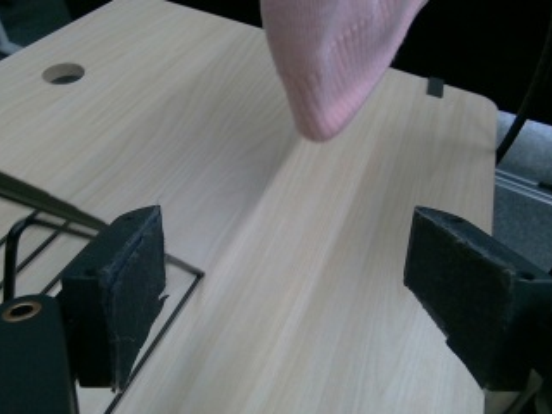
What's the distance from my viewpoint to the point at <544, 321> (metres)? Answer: about 0.070 metres
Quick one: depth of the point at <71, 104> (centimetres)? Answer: about 41.8 centimetres
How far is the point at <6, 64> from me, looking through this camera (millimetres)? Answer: about 452 millimetres
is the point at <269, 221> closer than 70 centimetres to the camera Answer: yes
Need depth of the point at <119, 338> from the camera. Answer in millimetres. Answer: about 69 millimetres
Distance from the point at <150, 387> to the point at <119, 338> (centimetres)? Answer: about 20.7 centimetres
